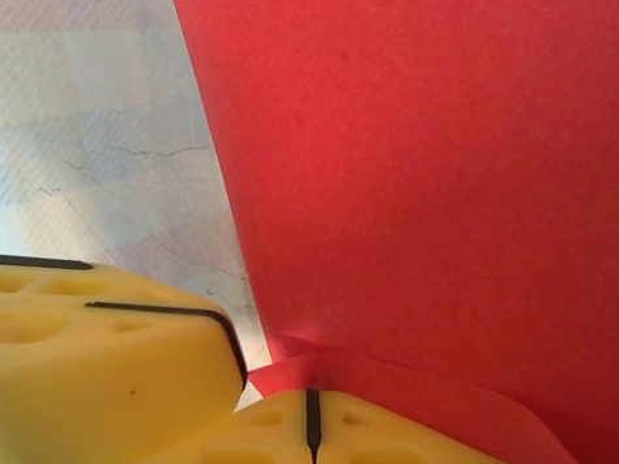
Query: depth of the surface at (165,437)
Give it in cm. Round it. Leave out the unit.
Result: 7
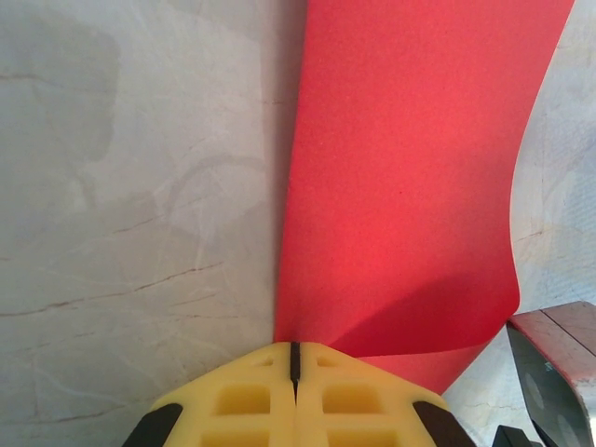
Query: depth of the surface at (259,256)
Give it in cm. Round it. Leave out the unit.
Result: 8
